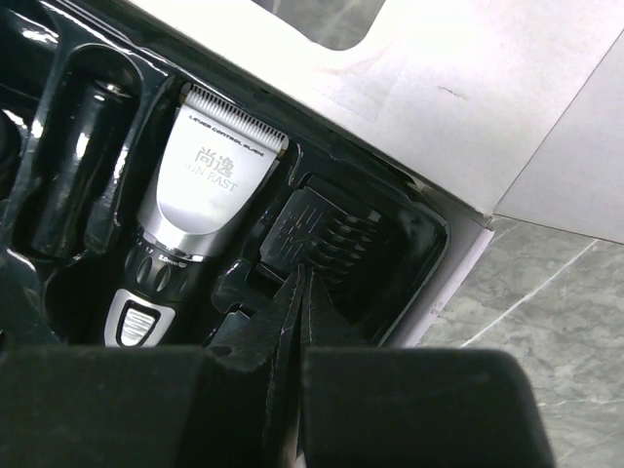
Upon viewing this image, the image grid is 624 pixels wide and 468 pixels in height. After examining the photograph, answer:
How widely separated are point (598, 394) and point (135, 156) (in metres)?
0.318

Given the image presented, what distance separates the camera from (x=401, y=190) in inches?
5.44

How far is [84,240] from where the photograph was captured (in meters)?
0.140

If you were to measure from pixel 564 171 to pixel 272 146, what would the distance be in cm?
9.9

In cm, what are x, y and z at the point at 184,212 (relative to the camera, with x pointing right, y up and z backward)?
(-5.0, 0.7, -14.1)

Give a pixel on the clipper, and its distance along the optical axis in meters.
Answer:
[200,195], 0.141 meters

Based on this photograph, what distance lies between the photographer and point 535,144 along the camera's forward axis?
0.129 meters

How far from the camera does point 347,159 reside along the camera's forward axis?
0.133 m

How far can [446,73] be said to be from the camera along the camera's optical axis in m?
0.118

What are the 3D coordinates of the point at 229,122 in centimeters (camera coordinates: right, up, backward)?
(-3.3, 4.0, -14.2)

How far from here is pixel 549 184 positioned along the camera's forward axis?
0.121 m

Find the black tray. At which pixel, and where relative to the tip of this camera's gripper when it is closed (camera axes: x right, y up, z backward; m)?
(431, 242), offset (0.048, 0.014, 0.004)

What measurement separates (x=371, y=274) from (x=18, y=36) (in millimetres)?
148

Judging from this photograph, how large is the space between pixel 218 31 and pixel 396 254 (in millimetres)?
98

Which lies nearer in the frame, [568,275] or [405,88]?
[405,88]

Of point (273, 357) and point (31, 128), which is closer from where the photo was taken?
point (273, 357)

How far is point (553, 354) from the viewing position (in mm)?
244

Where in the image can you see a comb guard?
(327, 234)

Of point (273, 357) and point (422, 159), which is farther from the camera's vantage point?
point (422, 159)

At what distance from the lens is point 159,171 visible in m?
0.139
